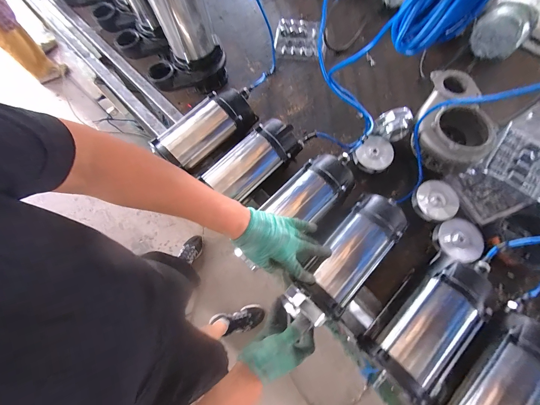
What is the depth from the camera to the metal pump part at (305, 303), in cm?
45.5
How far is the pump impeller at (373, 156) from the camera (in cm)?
62.1
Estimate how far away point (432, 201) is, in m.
0.555
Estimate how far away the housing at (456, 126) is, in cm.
62.0
